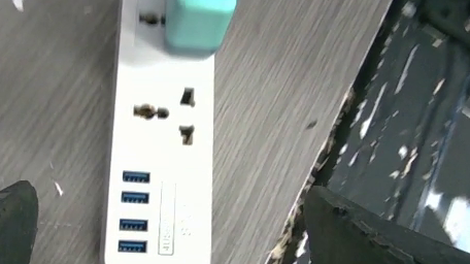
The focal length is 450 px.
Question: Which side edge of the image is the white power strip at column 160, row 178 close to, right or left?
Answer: left

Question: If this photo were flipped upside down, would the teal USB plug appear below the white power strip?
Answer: yes

